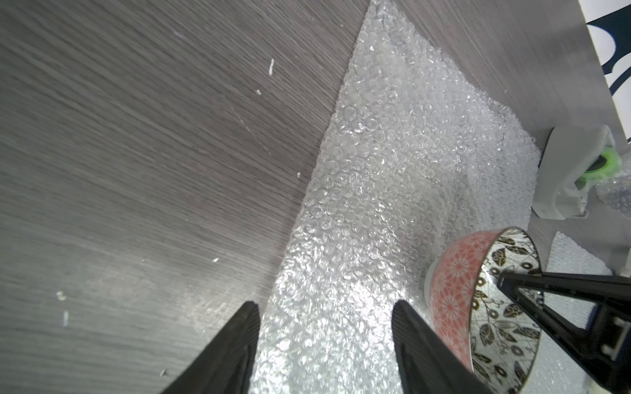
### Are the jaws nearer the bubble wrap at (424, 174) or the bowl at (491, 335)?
the bubble wrap

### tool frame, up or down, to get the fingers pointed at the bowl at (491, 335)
down

